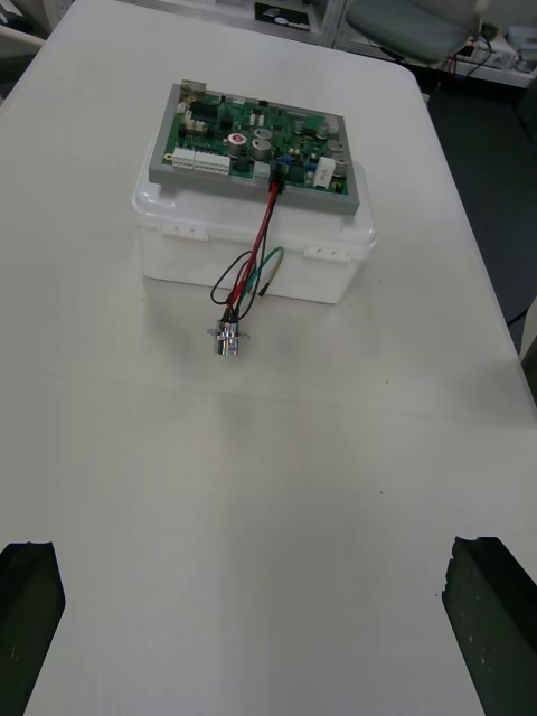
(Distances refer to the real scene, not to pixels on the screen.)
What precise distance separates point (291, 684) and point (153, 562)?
0.133 m

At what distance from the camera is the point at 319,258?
1.492 feet

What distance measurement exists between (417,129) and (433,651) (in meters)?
0.858

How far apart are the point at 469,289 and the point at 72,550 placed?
22.03 inches

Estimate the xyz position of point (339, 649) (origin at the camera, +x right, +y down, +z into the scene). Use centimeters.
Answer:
(5.7, 22.4, 33.1)

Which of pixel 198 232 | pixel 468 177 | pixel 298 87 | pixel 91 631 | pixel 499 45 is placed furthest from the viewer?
pixel 499 45

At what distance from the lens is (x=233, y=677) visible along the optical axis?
30.9 centimetres

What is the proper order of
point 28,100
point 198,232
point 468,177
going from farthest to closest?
point 468,177 → point 28,100 → point 198,232

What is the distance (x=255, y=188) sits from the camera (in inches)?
15.42

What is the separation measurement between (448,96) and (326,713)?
324.1 cm

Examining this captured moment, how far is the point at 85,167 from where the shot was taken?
594mm

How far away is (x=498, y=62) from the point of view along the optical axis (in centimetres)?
261.4

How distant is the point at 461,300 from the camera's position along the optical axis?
58.3 centimetres

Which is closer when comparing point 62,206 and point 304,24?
point 62,206

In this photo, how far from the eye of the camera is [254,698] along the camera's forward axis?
12.00 inches

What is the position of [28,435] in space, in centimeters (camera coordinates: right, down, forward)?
(-20.5, 6.9, 37.9)

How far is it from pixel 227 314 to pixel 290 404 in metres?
0.113

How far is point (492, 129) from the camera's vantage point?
256.3 cm

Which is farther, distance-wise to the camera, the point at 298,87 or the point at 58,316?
the point at 298,87

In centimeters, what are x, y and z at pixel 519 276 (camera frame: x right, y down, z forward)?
(105.8, -33.1, 180.8)

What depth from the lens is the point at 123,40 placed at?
32.23 inches

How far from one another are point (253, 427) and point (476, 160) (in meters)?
2.455

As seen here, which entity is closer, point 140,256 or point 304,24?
point 140,256
